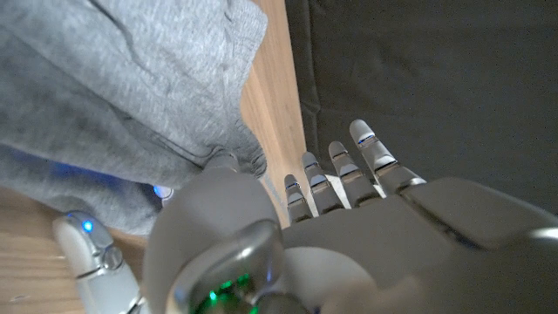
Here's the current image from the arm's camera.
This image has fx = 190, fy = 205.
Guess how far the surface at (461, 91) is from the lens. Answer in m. 0.382 metres
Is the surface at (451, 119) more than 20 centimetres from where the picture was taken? Yes
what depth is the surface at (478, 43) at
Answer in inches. 12.2 inches
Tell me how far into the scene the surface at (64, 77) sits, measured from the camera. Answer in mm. 111 millimetres
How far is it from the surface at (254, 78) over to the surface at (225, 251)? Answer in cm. 31.1 centimetres
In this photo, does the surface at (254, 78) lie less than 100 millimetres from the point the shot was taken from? No
